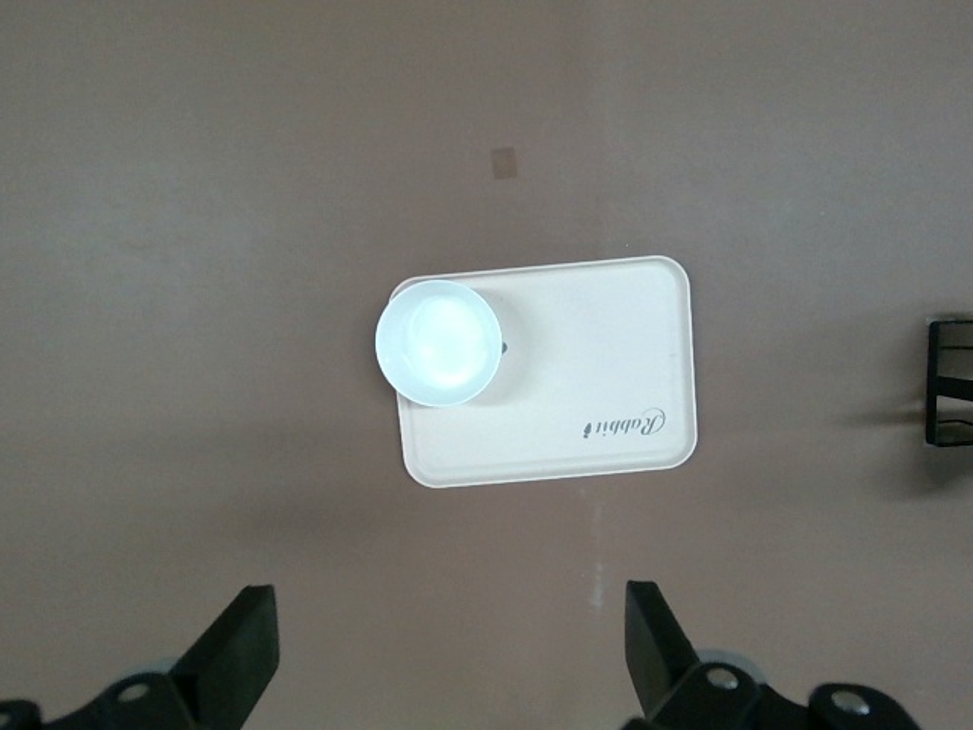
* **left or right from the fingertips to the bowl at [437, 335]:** left
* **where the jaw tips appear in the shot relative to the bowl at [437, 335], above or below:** below
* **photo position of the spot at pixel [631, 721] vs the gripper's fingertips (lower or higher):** lower
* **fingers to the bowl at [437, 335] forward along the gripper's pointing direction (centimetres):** 43.0
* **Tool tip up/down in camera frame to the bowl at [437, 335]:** up
